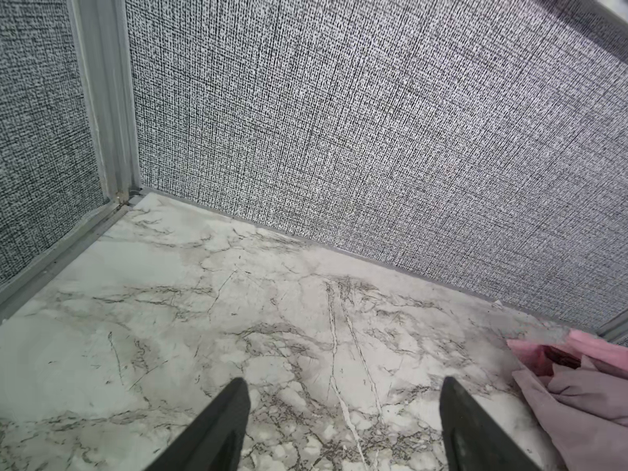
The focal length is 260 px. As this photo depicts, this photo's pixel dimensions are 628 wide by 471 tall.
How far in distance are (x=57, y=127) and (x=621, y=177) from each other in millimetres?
898

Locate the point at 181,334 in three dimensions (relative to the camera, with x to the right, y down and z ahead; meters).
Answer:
(-0.155, 0.112, 0.329)

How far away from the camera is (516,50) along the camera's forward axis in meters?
0.348

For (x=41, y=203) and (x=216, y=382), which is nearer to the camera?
(x=216, y=382)

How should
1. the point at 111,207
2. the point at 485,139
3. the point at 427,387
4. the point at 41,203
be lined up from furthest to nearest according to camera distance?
1. the point at 111,207
2. the point at 485,139
3. the point at 41,203
4. the point at 427,387

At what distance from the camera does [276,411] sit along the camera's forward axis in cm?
29.6

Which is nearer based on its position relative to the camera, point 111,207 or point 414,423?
point 414,423

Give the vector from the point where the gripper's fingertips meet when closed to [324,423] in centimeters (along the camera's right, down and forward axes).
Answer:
(0.3, 15.1, 20.7)

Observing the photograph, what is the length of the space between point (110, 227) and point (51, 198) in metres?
0.077

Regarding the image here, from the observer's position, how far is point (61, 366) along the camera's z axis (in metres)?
0.279

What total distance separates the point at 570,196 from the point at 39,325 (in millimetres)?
808

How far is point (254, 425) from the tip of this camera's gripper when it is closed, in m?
0.243

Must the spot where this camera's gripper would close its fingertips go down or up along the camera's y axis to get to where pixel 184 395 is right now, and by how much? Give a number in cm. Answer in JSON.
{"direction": "down", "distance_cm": 10.2}

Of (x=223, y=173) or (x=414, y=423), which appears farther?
(x=223, y=173)

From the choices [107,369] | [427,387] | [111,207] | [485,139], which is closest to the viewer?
[107,369]

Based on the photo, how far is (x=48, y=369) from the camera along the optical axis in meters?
0.274

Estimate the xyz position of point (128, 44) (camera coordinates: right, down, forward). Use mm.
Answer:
(-253, -247, 402)

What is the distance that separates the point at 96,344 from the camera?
0.983 feet

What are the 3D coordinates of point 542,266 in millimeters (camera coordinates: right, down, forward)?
(533, 67, 557)

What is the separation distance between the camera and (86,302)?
328 mm

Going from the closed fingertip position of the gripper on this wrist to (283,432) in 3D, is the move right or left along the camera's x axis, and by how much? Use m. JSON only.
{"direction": "left", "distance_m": 0.041}

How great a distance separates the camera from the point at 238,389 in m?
0.091

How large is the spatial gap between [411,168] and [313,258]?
237 millimetres

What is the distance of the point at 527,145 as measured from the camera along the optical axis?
0.418 m

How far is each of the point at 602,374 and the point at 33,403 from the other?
0.640m

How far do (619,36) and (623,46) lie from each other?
0.054 ft

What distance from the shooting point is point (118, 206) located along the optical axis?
19.11 inches
